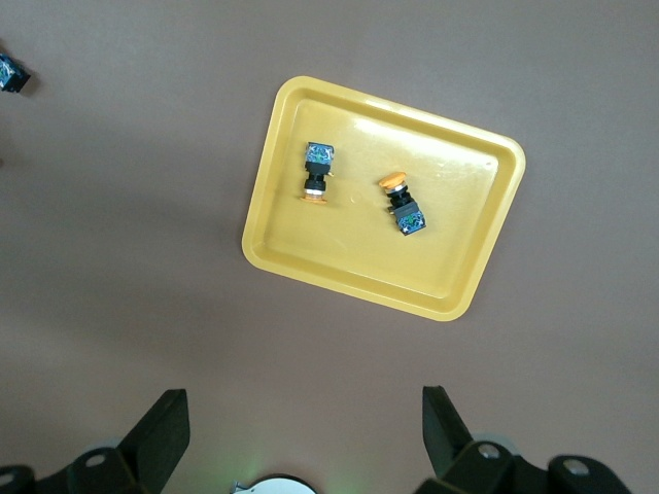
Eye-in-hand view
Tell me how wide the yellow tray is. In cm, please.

33.0 centimeters.

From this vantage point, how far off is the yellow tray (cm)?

57.7 centimeters.

